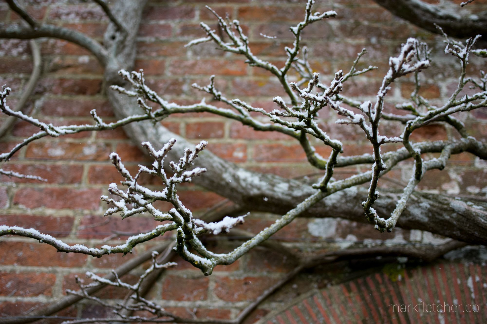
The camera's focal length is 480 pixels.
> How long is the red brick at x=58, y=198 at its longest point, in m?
0.21 m
